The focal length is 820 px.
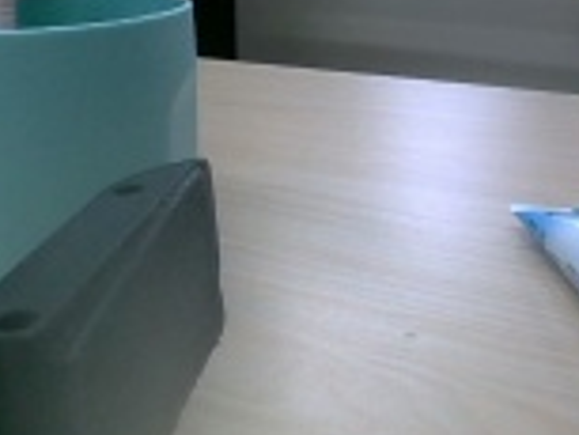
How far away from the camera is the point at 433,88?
55.2 centimetres

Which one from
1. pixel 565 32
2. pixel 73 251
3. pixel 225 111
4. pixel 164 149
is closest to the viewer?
pixel 73 251

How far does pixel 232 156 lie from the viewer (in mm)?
440

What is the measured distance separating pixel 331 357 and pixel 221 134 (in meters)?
0.25

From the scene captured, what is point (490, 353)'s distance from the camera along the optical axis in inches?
9.61

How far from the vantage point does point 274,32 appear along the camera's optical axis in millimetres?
1730

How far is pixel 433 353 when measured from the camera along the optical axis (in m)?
0.25

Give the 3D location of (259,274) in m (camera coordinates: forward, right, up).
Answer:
(0.311, -0.009, -0.020)

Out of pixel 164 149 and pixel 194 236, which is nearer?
pixel 194 236

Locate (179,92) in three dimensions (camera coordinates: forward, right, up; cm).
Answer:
(25.4, -3.1, 3.8)

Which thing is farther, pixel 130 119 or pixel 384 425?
pixel 130 119

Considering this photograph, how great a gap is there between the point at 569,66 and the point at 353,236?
1.22m

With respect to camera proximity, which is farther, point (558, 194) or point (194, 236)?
point (558, 194)

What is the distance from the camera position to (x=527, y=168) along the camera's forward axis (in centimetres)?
39.1

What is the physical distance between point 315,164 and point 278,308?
14.9cm

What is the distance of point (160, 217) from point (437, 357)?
0.17 m

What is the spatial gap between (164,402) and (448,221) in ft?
0.86

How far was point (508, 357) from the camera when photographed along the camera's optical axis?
241mm

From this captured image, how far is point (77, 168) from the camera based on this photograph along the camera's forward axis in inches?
9.46

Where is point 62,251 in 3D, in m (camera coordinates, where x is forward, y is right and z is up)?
(0.081, -0.020, -0.003)

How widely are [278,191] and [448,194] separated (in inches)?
3.09

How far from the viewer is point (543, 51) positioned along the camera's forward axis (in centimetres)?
143.6

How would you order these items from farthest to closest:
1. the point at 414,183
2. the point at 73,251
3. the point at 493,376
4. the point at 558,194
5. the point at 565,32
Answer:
the point at 565,32
the point at 414,183
the point at 558,194
the point at 493,376
the point at 73,251
